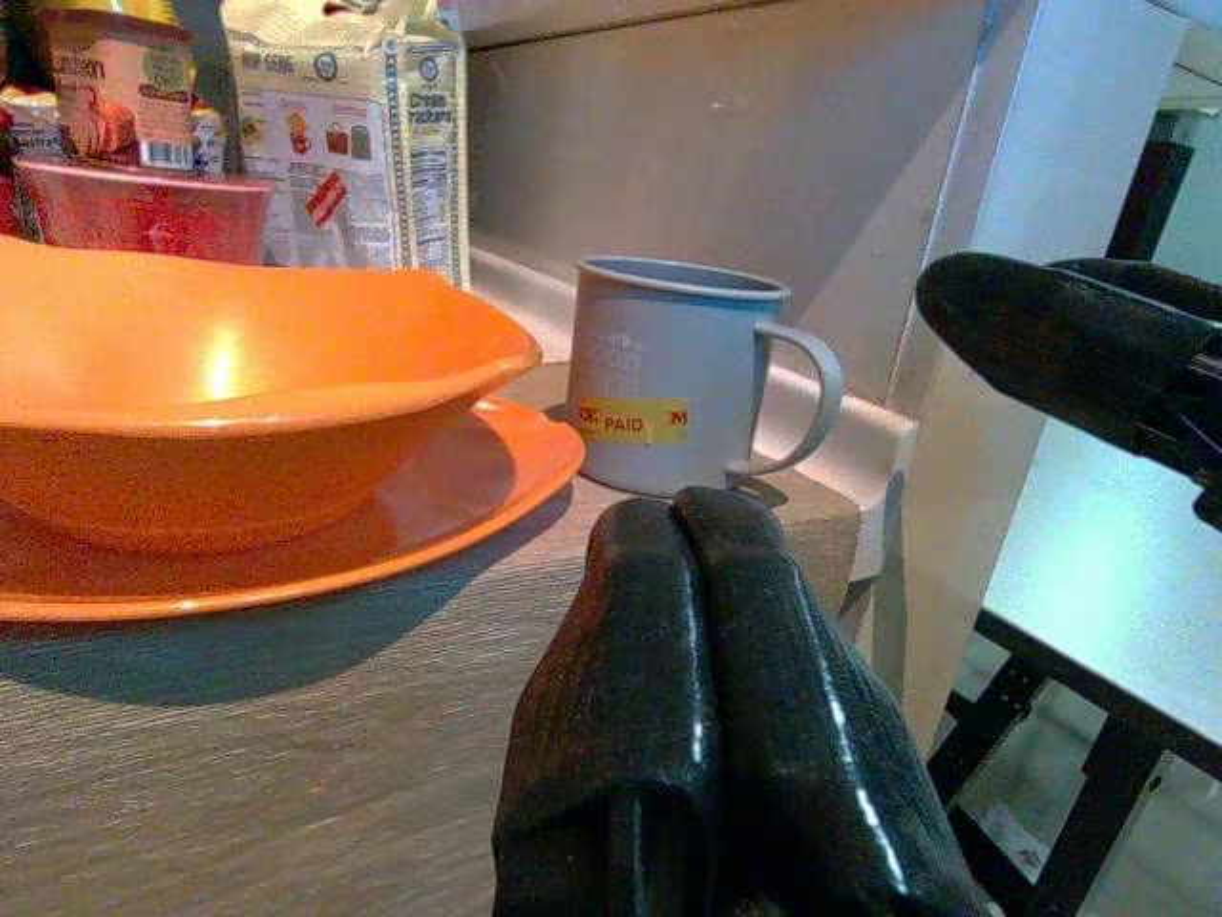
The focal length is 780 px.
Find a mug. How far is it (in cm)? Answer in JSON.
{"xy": [673, 335], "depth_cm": 26.7}
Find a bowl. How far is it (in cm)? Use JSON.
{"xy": [86, 205], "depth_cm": 39.3}
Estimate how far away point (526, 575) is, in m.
0.232
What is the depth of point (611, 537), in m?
0.083
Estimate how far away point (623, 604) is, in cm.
7.0
